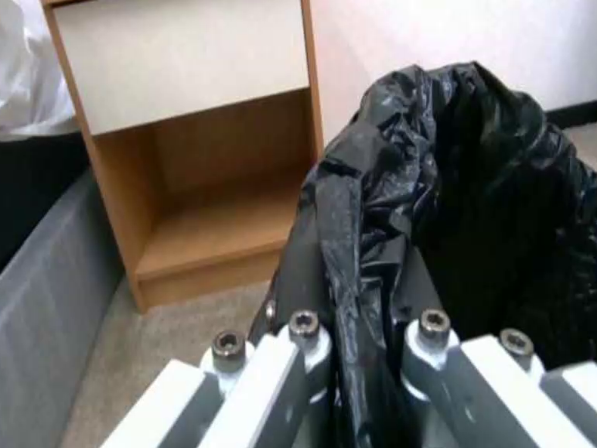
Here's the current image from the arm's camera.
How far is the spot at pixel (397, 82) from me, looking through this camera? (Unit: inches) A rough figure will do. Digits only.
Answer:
6
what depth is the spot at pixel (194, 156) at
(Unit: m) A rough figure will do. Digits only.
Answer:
0.96
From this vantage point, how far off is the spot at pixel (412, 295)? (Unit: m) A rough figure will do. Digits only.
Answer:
0.10
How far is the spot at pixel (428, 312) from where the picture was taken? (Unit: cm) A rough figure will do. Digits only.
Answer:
9
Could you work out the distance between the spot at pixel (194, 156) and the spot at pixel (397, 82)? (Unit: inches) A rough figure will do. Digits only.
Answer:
34
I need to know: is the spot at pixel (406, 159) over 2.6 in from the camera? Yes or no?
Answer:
Yes
